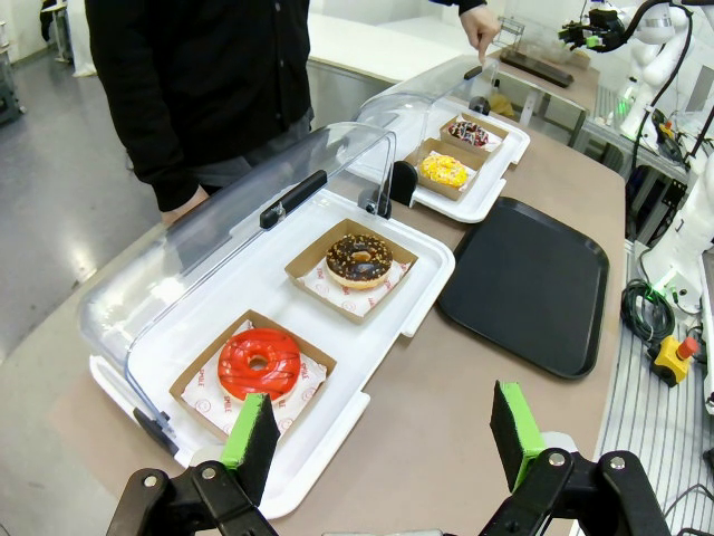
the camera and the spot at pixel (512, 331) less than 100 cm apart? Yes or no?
Yes.

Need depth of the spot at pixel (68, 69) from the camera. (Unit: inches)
129.4 in, roughly.

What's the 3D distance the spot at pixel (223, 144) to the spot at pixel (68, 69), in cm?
~449.7 cm

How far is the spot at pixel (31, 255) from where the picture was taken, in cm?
I'd say 157.5 cm.

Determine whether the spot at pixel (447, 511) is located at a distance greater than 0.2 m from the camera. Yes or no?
Yes.

